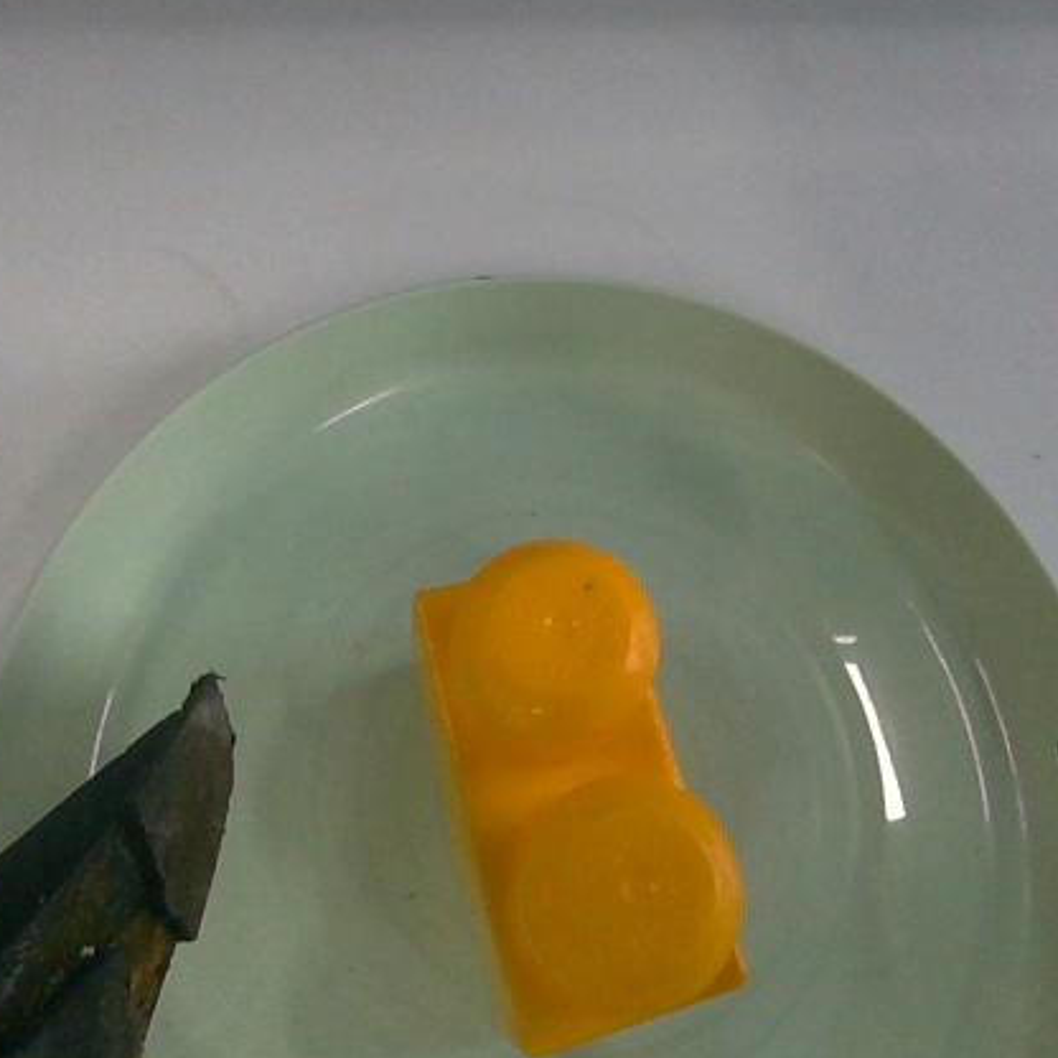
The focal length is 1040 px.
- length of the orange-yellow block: 6 cm
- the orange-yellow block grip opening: 3 cm
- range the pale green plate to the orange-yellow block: 8 cm
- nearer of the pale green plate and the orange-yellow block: the orange-yellow block
